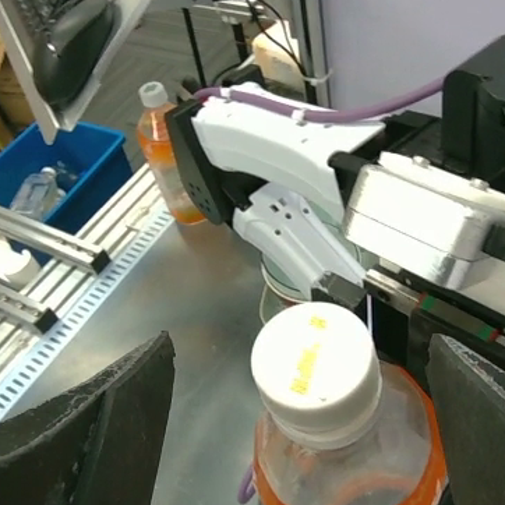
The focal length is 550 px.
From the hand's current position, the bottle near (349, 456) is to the right.
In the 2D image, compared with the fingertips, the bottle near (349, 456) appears lower.
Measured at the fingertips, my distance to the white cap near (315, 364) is 0.024 m.
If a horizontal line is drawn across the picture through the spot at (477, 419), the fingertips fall above it.
